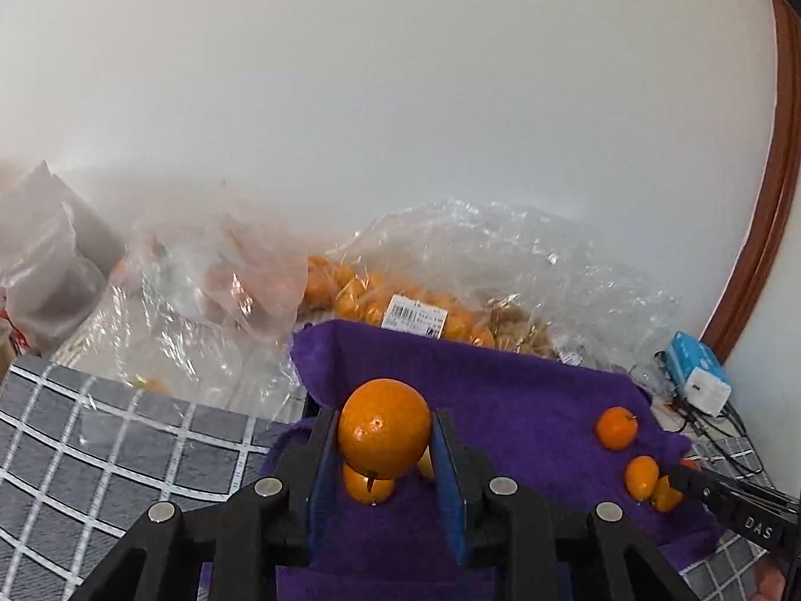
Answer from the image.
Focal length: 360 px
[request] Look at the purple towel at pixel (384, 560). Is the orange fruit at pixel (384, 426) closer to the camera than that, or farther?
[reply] Closer
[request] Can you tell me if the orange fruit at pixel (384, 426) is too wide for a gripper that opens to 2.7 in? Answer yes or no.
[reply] No
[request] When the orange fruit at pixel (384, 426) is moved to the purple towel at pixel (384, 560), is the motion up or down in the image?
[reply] Down
